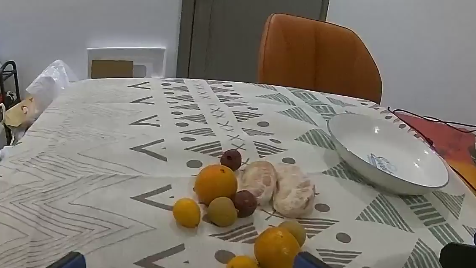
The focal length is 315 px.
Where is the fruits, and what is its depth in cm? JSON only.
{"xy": [237, 202], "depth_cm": 29.2}
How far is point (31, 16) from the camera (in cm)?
147.0
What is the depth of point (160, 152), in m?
0.374
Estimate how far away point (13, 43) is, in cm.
153.9
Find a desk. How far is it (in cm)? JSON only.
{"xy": [93, 160], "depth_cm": 35.1}
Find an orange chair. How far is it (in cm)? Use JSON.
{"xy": [316, 56], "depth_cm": 89.8}
